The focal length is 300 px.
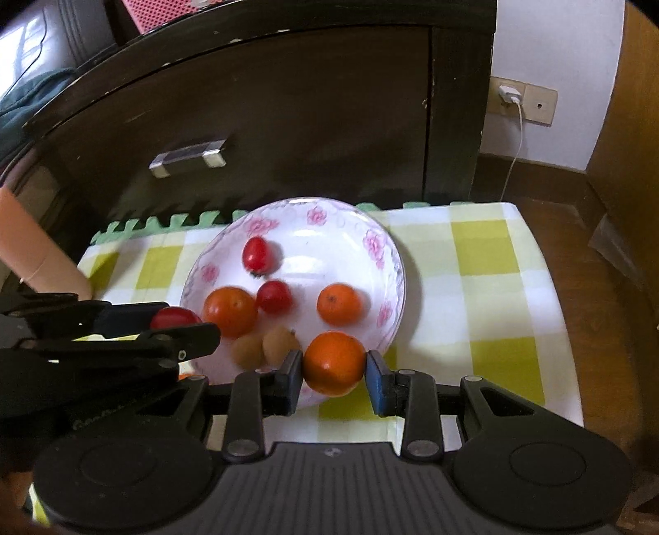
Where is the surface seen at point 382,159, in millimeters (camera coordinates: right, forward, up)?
(47, 260, 115)

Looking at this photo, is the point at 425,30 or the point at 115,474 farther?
the point at 425,30

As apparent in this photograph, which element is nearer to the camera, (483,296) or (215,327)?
(215,327)

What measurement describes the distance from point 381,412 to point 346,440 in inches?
4.64

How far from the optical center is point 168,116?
0.769 feet

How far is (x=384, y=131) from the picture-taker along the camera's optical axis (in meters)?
0.235

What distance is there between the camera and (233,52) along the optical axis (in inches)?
7.16

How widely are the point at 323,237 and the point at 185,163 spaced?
0.518ft

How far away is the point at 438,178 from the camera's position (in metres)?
0.264

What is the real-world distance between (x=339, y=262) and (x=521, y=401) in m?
0.205

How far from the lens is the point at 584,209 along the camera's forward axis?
59.3 centimetres

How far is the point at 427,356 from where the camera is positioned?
218mm

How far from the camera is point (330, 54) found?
0.597 ft

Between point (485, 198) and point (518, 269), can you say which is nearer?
point (518, 269)

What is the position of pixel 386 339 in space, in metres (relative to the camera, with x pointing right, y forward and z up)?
(0.036, 0.196, -0.035)

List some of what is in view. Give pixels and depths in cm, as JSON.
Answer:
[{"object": "orange", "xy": [335, 363], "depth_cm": 13.2}, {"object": "small counter", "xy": [485, 263], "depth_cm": 24.3}, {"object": "flowered bowl", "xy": [372, 230], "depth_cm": 24.5}, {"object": "dark cabinet", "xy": [288, 123], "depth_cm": 24.0}]

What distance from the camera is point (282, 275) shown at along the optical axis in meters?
0.270

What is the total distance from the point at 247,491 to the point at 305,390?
0.159m
